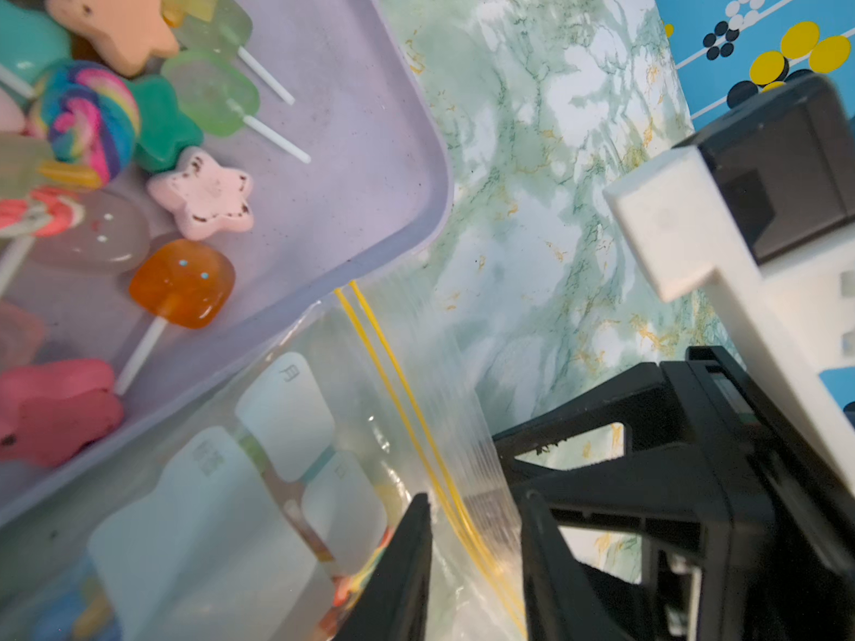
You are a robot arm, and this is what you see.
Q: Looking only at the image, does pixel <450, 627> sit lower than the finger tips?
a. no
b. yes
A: b
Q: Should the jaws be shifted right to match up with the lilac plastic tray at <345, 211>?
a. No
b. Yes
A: a
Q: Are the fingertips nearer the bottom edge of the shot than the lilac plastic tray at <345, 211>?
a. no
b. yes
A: b
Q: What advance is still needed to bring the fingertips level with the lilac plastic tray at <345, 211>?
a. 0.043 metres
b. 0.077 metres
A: b
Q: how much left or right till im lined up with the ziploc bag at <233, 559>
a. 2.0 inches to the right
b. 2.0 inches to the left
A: b
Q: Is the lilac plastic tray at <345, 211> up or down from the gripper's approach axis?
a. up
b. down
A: a
